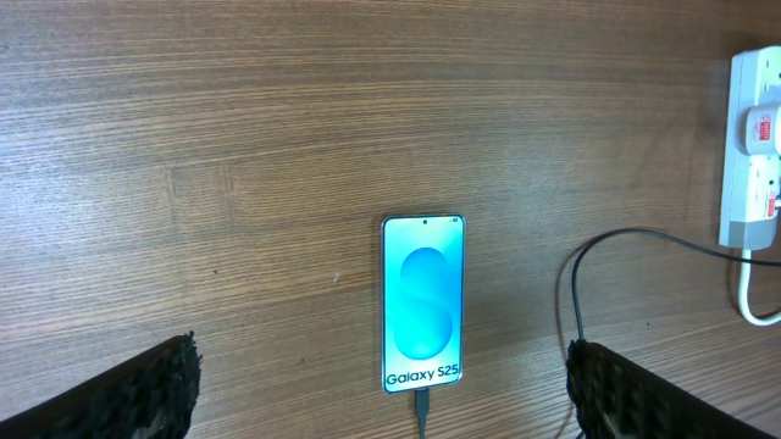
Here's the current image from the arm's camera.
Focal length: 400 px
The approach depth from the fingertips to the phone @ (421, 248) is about 201mm.
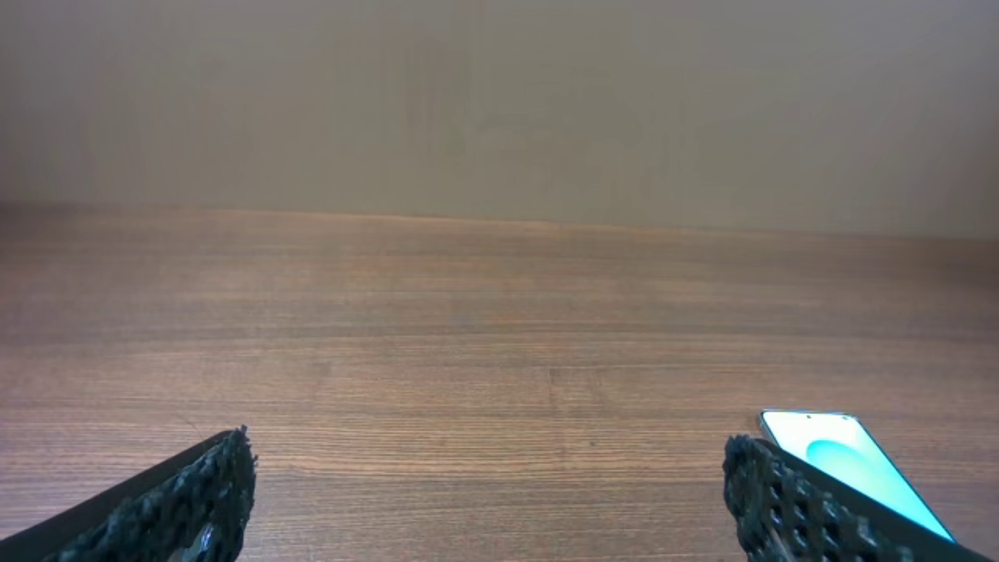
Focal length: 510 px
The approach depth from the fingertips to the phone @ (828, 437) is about 185mm.
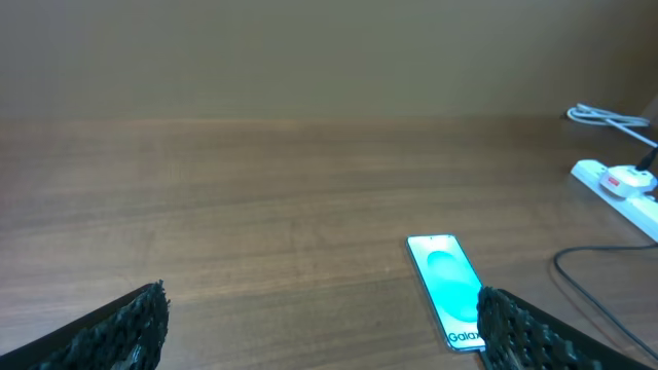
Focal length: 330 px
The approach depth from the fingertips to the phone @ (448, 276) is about 231mm.
